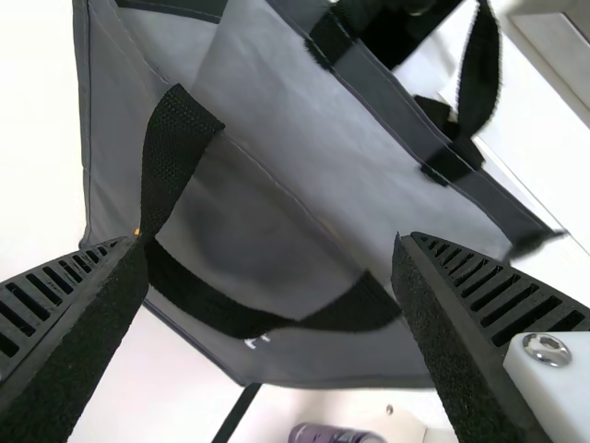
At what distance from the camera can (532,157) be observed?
0.25 metres

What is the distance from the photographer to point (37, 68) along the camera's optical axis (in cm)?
48.2

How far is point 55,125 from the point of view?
0.51 metres

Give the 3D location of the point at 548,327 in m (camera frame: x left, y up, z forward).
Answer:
(-0.049, -0.021, 0.070)

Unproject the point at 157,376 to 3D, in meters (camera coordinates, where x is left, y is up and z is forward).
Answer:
(0.176, -0.197, 0.457)

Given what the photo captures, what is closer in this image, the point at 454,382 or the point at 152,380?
the point at 454,382

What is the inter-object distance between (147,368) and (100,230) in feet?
0.64

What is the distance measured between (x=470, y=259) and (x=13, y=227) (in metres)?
0.52

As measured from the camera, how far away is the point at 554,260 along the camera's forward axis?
29.8cm

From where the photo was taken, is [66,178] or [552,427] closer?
[552,427]

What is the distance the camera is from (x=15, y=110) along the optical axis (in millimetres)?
492

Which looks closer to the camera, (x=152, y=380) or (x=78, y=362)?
(x=78, y=362)

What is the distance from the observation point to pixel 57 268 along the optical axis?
9.0 cm

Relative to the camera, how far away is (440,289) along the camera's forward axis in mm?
85

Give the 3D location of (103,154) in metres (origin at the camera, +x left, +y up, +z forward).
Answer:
(0.137, 0.047, 0.257)

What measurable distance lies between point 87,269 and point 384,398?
0.62m

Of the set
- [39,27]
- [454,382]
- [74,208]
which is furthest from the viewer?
[74,208]

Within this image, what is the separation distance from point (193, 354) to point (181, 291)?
11.03 inches

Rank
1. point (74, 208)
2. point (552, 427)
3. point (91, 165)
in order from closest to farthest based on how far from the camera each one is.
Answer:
point (552, 427)
point (91, 165)
point (74, 208)

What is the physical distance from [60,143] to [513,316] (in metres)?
0.59

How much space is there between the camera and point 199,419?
46.2cm

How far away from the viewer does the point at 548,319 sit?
72 mm
